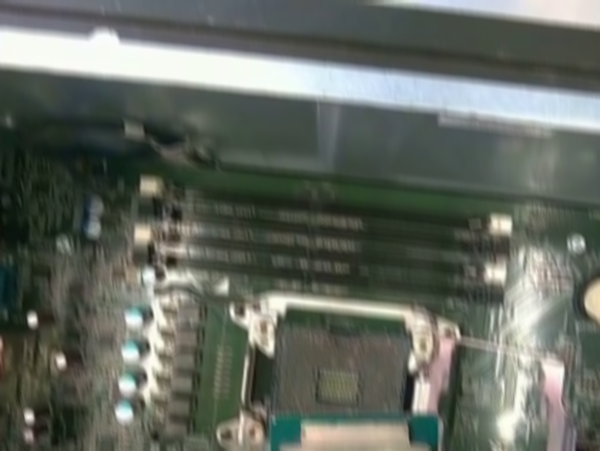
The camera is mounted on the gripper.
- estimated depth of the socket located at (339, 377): 247 millimeters
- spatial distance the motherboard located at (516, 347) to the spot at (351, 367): 75 millimeters
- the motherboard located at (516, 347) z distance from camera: 248 millimeters
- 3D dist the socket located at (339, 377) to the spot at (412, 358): 33 millimeters
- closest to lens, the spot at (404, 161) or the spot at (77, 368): the spot at (404, 161)
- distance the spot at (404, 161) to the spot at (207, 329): 115 millimeters
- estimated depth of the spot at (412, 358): 246 millimeters
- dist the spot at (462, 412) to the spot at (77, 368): 175 millimeters
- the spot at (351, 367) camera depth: 247 millimeters
